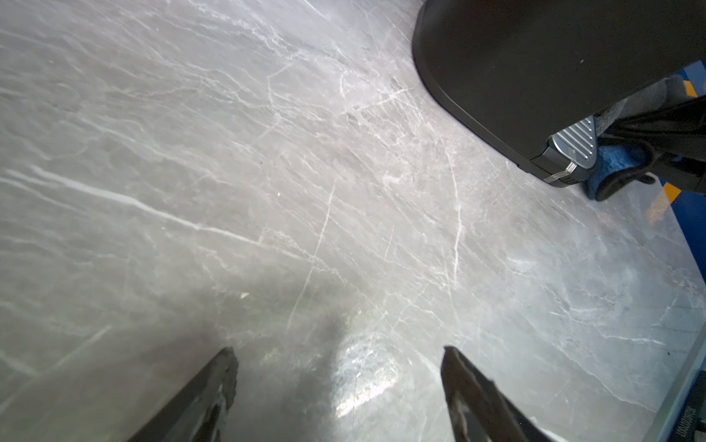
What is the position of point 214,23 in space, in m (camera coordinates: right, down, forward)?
(-0.073, -0.098, 0.131)

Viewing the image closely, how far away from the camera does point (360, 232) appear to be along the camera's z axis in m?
0.144

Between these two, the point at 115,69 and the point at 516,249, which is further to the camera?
the point at 516,249

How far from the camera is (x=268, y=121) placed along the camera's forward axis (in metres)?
0.133

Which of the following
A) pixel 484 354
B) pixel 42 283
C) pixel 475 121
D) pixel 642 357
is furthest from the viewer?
pixel 642 357

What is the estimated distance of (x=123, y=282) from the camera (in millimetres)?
93

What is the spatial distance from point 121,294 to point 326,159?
0.347 feet

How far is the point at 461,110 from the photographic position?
7.68 inches

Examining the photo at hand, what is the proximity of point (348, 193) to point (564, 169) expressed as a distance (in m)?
0.199

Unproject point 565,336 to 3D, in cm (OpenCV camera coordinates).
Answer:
(16.4, 8.3, 20.7)

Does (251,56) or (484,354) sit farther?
(484,354)

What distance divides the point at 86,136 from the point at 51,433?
9.7 centimetres

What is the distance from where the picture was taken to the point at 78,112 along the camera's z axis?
0.318 feet

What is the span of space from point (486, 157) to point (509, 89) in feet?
0.164

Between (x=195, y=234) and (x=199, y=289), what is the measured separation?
0.071 feet

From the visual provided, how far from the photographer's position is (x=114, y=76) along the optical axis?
4.15 inches

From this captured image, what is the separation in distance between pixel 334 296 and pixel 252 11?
0.156 m

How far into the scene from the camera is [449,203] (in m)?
0.181

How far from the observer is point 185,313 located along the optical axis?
0.100 meters

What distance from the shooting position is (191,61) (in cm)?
12.1

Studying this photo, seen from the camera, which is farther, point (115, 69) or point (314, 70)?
point (314, 70)

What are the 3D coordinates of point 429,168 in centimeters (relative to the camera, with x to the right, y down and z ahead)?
(5.3, -3.4, 18.0)

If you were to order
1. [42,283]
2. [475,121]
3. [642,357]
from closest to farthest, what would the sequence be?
1. [42,283]
2. [475,121]
3. [642,357]
